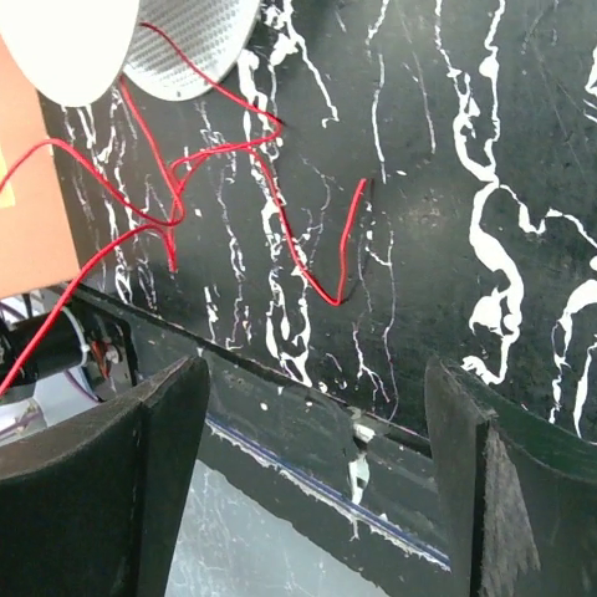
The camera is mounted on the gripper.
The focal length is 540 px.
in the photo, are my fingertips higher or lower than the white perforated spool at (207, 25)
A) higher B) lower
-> B
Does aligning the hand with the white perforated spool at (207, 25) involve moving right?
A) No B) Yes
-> A
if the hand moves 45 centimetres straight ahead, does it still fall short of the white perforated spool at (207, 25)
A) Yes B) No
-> B
